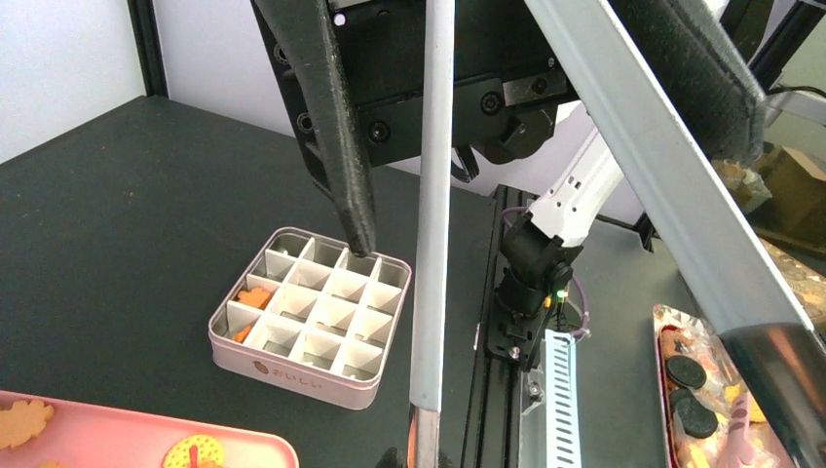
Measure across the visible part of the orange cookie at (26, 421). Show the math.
Physical size ≈ 3.5 cm
Opposite edges: (25, 401), (27, 440)
Size in the image = √((27 - 25)² + (440 - 401)²) = 39 px
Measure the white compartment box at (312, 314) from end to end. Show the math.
Physical size ≈ 18.6 cm
Opposite edges: (231, 289), (391, 339)
Size in the image = √((391 - 231)² + (339 - 289)²) = 168 px
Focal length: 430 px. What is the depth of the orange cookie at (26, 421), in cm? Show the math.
Distance = focal length · physical size / size in the image = 430 · 3.5 / 39 = 38.6 cm
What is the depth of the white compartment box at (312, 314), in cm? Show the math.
Distance = focal length · physical size / size in the image = 430 · 18.6 / 168 = 47.6 cm
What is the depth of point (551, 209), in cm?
48.7
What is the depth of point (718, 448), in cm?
45.8
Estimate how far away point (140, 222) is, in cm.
56.9
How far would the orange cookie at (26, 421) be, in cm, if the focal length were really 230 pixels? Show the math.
Distance = focal length · physical size / size in the image = 230 · 3.5 / 39 = 20.6 cm
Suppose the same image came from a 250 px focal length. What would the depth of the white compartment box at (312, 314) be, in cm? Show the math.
Distance = focal length · physical size / size in the image = 250 · 18.6 / 168 = 27.7 cm
